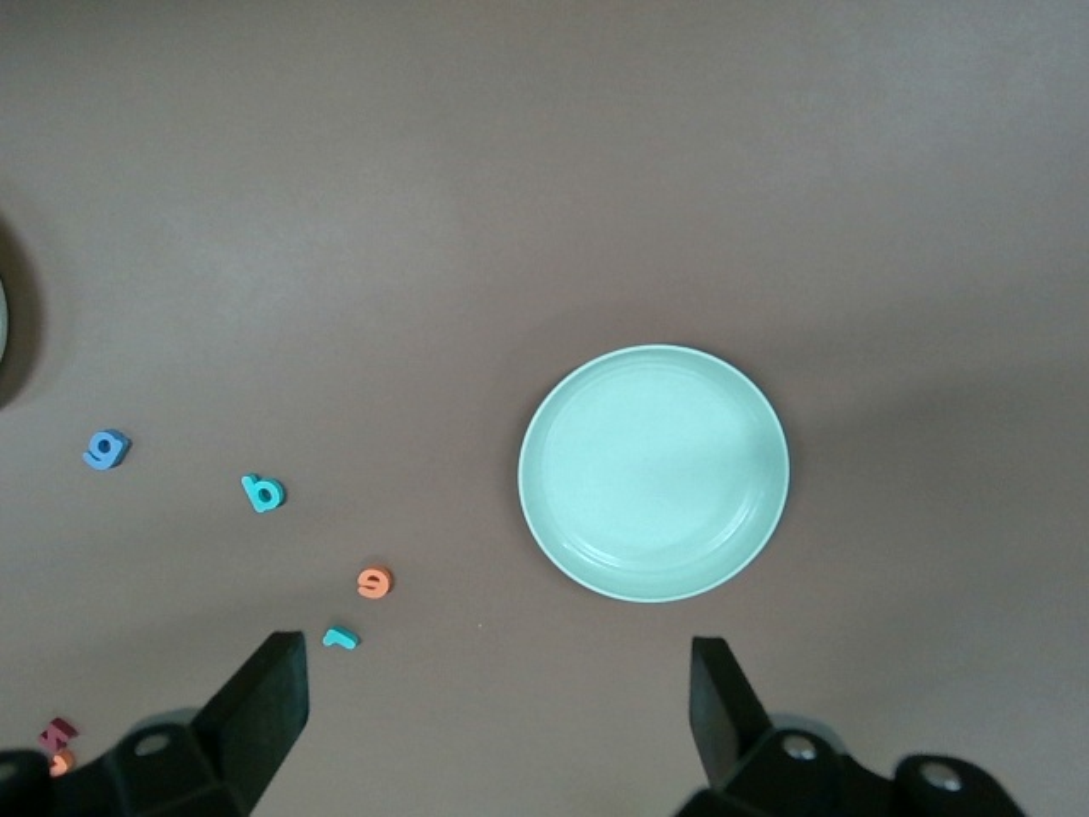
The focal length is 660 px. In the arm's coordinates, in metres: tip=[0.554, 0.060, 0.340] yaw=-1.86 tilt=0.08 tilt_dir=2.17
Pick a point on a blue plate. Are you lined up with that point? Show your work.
Blue plate: pixel (655, 463)
Spot straight below the gripper: (553, 411)
Gap right in the picture ≈ 0.078 m
Gap up in the picture ≈ -0.044 m
Picture right, in the arm's axes = (cos(yaw), sin(yaw)) = (cos(-1.86), sin(-1.86)) = (-0.285, -0.958)
Picture up, in the arm's axes = (-sin(yaw), cos(yaw)) = (0.958, -0.285)
Move = gap right × picture right + gap up × picture up = 0.078 × (-0.285, -0.958) + (-0.044) × (0.958, -0.285) = (-0.064, -0.062) m
Target = tip + move = (0.554, 0.060) + (-0.064, -0.062) = (0.490, -0.002) m
Distance to move = √((-0.064)² + (-0.062)²) = 0.089 m
Lined up (within 0.02 m)? 0.089 ≥ 0.02, so no
